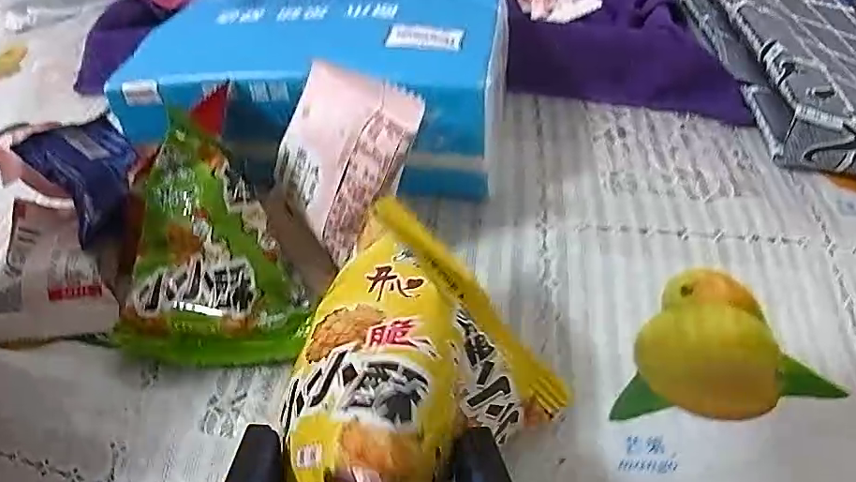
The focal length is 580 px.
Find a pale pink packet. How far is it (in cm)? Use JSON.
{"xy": [348, 155], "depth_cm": 16.9}
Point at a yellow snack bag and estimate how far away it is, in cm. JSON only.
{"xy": [405, 380], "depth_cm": 10.5}
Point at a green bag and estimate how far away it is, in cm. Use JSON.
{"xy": [199, 258], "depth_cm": 17.0}
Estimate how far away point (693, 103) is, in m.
0.234
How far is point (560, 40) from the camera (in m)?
0.236
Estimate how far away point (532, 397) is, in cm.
14.4
